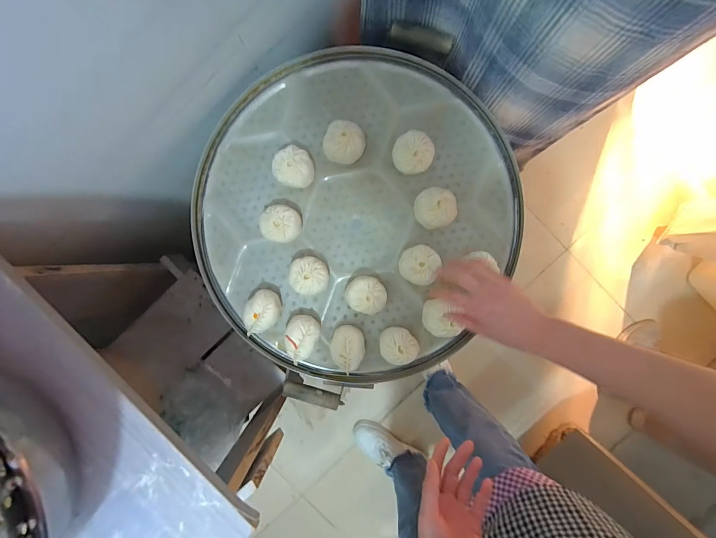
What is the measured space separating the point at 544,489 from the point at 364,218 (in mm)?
517

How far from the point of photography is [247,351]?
2.403 feet

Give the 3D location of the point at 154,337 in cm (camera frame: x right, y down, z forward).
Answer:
(-42.4, 14.1, 72.9)

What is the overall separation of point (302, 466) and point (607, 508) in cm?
96.2

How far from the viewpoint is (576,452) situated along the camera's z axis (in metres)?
1.147

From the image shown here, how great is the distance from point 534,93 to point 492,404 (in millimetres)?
955

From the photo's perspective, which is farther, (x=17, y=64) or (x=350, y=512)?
(x=350, y=512)

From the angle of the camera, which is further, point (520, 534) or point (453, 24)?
point (453, 24)

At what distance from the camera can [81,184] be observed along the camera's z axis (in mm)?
502

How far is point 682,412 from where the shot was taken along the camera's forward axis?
342 millimetres

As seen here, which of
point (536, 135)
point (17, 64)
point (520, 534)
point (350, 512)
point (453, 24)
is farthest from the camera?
point (350, 512)

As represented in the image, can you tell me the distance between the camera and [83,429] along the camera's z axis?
1.278 ft

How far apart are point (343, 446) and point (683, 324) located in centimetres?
121.3

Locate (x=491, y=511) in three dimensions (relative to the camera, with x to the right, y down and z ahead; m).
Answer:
(0.214, 0.389, 0.565)

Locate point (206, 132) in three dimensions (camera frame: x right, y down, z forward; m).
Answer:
(-0.256, -0.231, 0.593)

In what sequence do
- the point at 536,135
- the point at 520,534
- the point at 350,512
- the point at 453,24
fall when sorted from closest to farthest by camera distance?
the point at 520,534, the point at 453,24, the point at 536,135, the point at 350,512

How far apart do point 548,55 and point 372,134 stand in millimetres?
265

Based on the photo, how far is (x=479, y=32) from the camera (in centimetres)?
52.5

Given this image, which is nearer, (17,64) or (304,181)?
(17,64)

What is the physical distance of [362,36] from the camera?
67.7 centimetres

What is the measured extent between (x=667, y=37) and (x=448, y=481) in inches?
22.92

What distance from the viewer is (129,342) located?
0.724m

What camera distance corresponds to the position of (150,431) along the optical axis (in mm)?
400
